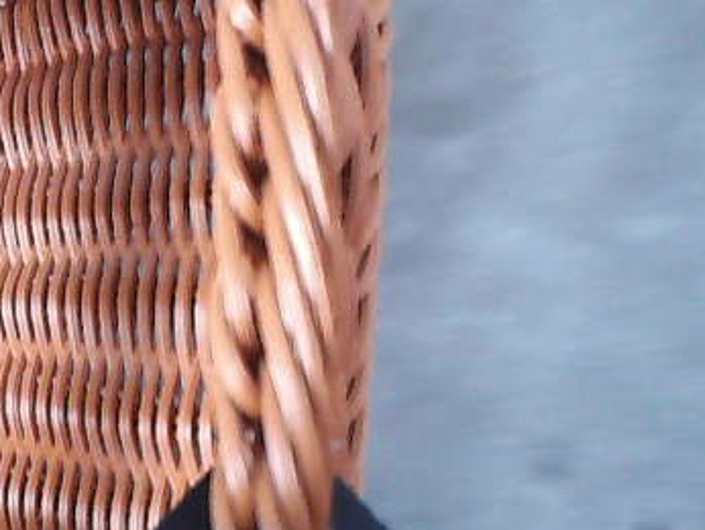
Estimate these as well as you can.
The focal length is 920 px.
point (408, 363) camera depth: 243 millimetres
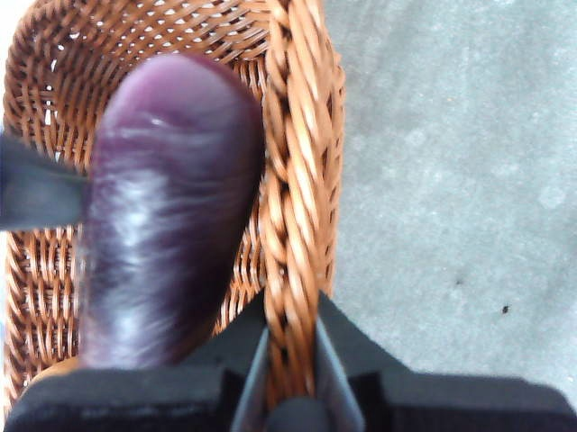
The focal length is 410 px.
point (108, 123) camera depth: 108 millimetres
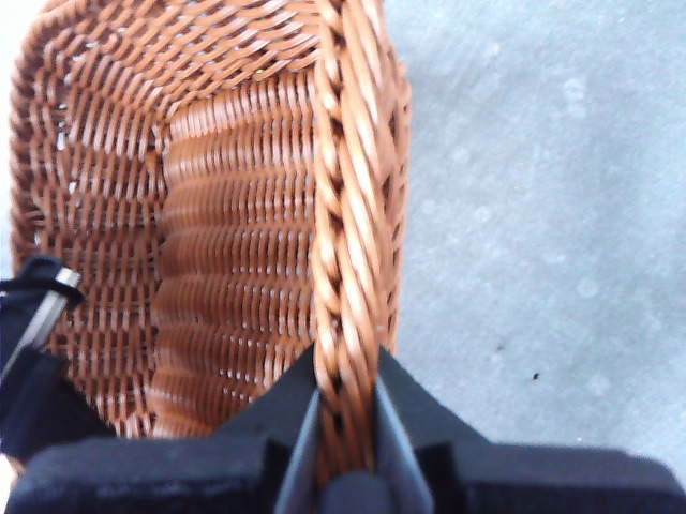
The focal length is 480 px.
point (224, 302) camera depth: 222 millimetres
